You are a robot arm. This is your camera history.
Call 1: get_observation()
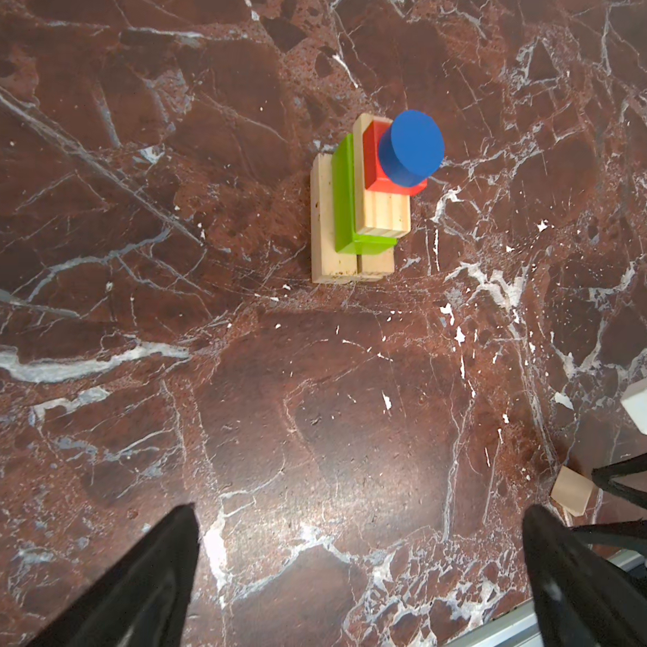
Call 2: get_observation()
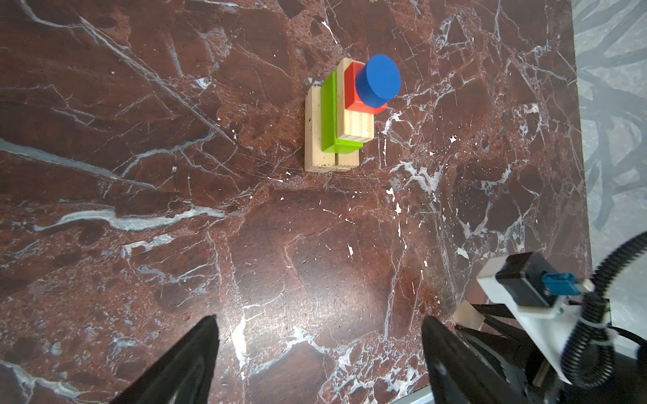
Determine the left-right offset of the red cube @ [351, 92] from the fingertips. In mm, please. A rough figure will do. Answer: 25 right
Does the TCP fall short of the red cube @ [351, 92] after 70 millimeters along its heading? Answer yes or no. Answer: Yes.
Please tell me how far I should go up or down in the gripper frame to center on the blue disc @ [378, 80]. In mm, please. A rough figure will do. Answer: 87 up
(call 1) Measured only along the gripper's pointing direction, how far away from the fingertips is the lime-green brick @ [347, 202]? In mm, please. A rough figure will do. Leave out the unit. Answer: 162
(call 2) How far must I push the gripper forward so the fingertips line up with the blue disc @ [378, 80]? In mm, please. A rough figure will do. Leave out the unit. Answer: 118
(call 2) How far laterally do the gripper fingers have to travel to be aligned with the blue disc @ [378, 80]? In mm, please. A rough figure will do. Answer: 42 right
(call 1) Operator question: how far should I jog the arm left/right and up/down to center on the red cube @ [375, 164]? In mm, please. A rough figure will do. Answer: 8 right, 70 up
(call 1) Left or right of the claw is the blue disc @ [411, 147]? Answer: right
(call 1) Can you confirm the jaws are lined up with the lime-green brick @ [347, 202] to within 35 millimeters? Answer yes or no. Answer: No.
